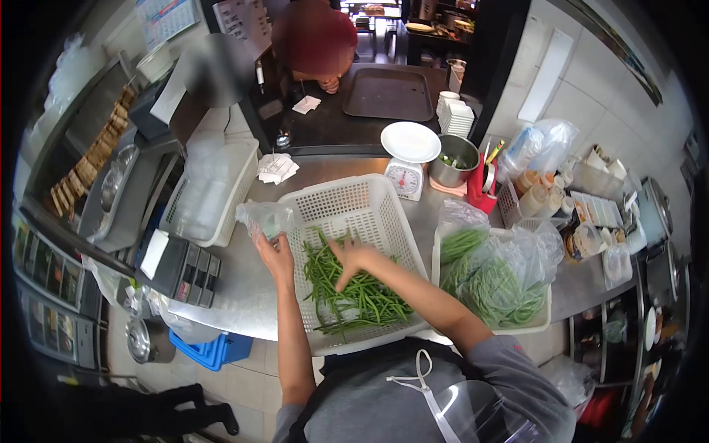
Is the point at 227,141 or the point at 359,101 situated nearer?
the point at 227,141

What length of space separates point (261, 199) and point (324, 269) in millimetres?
339

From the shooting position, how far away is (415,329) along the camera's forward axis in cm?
40.3

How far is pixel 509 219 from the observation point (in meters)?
0.583

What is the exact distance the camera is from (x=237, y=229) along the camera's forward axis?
0.638 metres

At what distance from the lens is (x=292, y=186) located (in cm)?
70.5

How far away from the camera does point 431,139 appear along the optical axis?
0.554 m

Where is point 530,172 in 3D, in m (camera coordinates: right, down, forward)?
(0.471, -0.148, 0.493)

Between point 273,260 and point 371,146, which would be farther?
point 371,146

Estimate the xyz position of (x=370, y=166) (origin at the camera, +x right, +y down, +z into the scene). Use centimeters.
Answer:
(2.8, -19.6, 73.0)

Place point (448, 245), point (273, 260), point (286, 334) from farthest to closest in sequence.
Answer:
1. point (448, 245)
2. point (273, 260)
3. point (286, 334)

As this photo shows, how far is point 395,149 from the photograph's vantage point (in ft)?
1.754

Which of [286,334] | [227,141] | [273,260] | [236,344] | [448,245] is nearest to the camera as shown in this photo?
[286,334]

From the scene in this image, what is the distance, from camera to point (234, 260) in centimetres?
61.4

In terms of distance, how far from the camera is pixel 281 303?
393 mm

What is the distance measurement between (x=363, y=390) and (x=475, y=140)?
29.08 inches

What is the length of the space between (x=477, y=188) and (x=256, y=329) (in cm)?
74.4

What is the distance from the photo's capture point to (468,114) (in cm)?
59.0

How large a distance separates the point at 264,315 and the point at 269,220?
25.0 cm

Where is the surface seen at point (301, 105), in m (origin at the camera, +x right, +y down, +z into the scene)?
(-0.247, -0.491, 0.817)

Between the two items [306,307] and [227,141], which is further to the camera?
[227,141]

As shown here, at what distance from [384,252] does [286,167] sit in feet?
1.376

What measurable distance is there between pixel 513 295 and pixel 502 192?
1.178 ft
